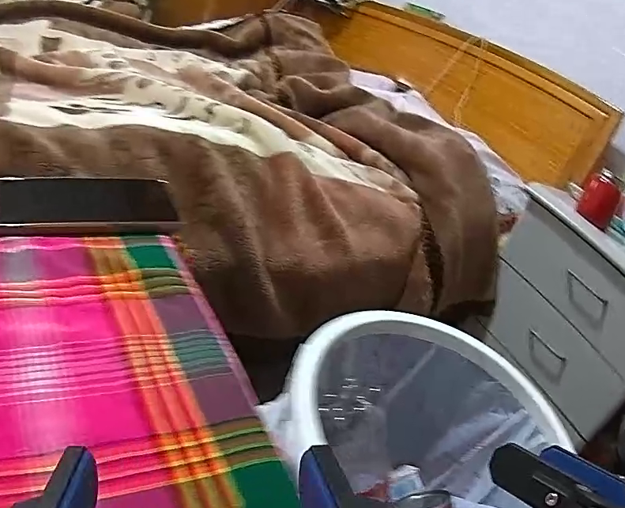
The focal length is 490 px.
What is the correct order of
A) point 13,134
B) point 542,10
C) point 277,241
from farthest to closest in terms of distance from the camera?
point 542,10
point 277,241
point 13,134

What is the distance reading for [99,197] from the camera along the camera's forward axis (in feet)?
1.230

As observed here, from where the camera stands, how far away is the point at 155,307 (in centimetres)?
30.3

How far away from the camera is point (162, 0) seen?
7.188 ft

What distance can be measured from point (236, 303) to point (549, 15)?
1304 mm

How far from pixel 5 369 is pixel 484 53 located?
4.867 feet

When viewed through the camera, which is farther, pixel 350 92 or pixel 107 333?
pixel 350 92

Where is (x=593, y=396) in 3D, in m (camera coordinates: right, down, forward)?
(0.533, 0.229, 0.764)

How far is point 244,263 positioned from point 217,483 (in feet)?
1.427

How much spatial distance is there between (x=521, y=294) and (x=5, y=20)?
1.532 metres

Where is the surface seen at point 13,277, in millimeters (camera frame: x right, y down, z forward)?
(-193, 10, 275)

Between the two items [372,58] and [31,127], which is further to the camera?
[372,58]

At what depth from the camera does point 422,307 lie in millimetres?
814

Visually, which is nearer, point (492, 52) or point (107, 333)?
point (107, 333)

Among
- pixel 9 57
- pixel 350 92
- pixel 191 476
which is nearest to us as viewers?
pixel 191 476

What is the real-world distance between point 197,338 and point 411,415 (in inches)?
8.85

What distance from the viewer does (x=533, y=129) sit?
1205 millimetres

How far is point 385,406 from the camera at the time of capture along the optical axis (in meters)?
0.419

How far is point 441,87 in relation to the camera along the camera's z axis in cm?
144.6

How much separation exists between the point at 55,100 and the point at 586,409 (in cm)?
110.2

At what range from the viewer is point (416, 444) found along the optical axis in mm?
417

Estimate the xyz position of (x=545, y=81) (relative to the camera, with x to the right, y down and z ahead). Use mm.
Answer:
(660, -485, 1181)

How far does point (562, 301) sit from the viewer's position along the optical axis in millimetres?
823
